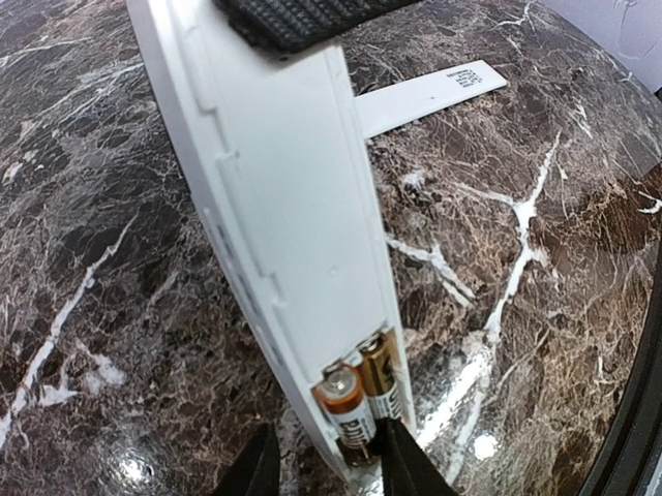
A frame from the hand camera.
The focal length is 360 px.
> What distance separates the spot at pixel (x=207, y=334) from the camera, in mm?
128
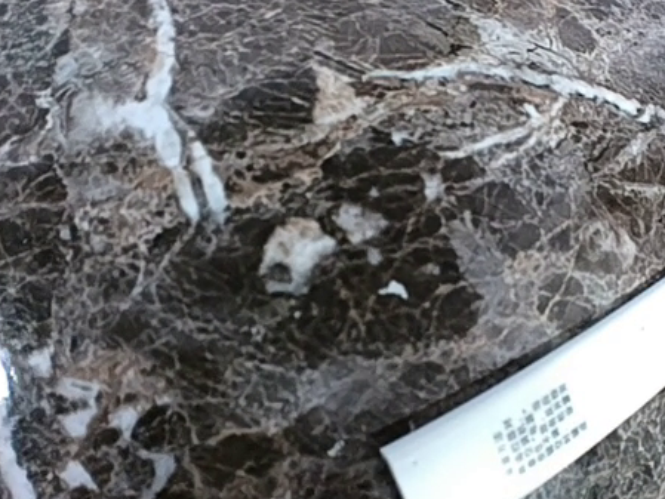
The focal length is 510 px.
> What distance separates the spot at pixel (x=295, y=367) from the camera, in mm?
99
